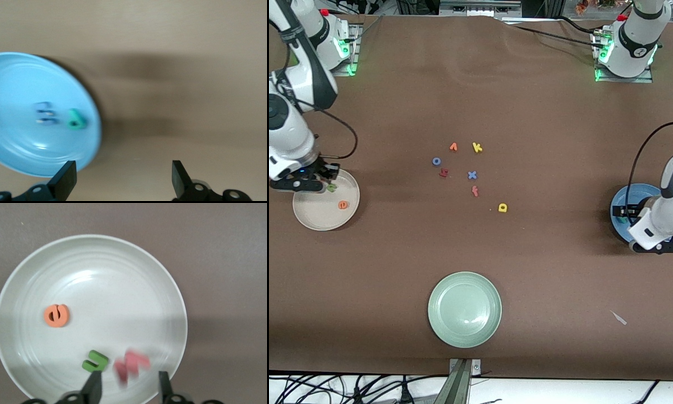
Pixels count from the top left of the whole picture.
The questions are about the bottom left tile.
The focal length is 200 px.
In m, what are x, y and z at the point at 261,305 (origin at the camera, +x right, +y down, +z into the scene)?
(0.167, 0.003, 0.247)

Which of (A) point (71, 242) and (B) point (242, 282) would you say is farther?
(B) point (242, 282)

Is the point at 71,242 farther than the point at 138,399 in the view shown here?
No

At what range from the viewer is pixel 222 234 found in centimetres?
23.5

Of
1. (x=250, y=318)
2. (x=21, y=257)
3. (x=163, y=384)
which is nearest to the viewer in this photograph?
(x=163, y=384)

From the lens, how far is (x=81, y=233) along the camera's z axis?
22.5cm

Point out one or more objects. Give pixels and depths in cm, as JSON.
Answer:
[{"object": "beige plate", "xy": [91, 257], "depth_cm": 21.7}]

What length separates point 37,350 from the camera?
227mm

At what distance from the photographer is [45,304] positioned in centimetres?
22.2

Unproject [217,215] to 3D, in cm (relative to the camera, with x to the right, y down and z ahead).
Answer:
(10.1, -10.5, 23.3)

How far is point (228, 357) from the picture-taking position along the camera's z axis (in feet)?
0.819

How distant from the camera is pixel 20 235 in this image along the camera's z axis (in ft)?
0.726

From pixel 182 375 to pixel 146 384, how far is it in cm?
4.9

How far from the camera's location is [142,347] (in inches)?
9.22

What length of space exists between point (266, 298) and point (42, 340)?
0.918 feet

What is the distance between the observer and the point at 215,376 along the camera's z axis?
25.1 cm

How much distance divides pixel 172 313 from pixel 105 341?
0.084m

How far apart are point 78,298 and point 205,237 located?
16.4 centimetres
